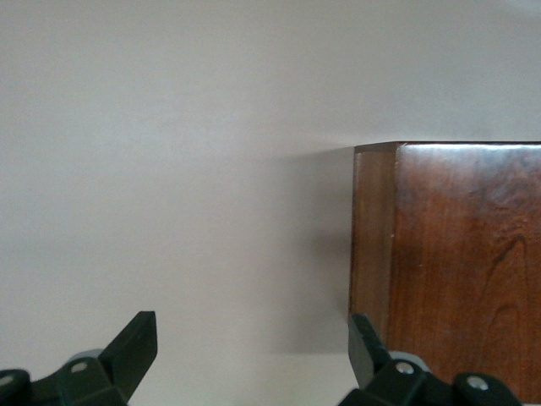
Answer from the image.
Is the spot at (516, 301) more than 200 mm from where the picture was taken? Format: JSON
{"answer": true}
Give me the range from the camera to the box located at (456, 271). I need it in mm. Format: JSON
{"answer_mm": 405}
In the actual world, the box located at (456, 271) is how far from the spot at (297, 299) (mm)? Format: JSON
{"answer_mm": 310}
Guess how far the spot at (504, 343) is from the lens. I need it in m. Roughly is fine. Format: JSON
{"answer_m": 0.42}
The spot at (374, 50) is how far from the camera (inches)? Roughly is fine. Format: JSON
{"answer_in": 22}
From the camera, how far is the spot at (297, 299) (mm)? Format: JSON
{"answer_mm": 635}
